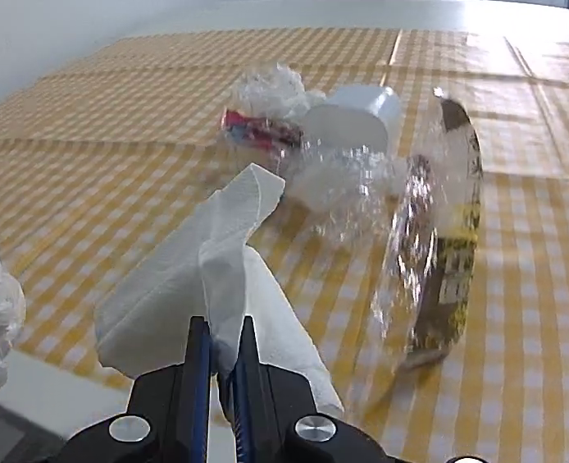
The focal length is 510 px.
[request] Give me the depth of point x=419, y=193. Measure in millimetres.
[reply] 316 millimetres or so.
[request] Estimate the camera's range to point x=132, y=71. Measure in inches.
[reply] About 29.0 inches from the camera.
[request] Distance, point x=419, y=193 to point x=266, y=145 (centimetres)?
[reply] It comes to 13.5 centimetres.
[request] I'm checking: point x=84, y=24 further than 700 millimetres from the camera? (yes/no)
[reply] yes
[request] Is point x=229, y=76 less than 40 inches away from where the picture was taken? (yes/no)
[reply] yes
